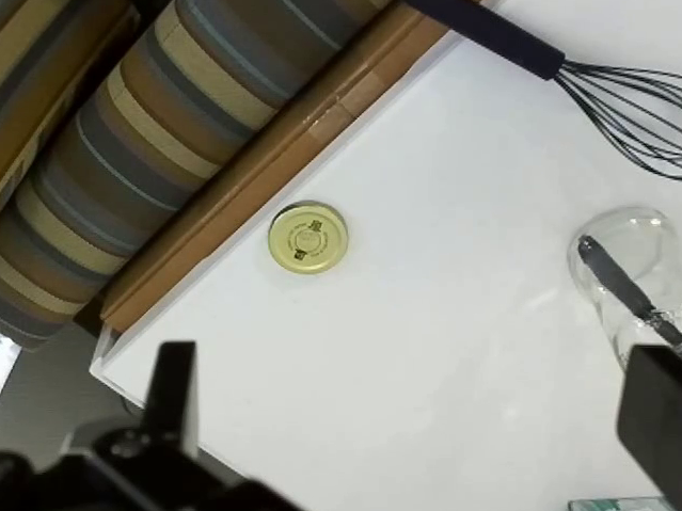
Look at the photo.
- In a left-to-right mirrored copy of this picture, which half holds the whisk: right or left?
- left
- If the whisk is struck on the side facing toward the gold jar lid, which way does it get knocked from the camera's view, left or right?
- right
